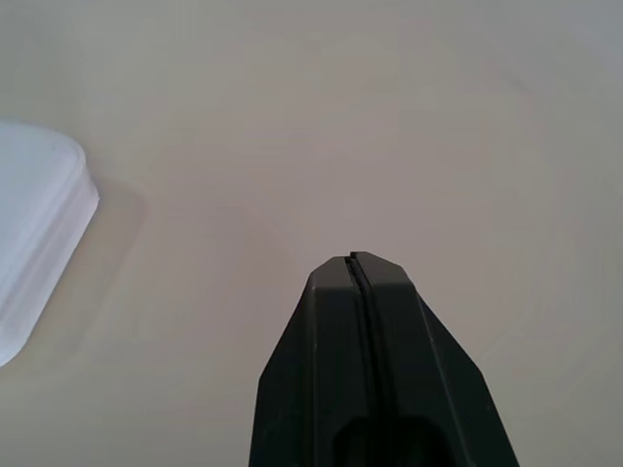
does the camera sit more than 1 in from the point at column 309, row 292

Yes.

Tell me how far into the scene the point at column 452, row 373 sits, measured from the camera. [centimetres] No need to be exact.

Along the camera's viewing axis, the point at column 452, row 373 is 6 cm out.

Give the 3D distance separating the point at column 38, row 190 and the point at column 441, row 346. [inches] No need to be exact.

From the point at column 38, row 190 to the point at column 441, row 346 it is 5 in.

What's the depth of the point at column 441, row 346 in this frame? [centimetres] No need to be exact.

The z-distance from the camera to the point at column 441, row 346 is 7 cm.

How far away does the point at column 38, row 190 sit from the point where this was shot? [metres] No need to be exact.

In this image, the depth of the point at column 38, row 190 is roughly 0.14 m.

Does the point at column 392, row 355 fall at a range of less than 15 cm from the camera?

Yes.

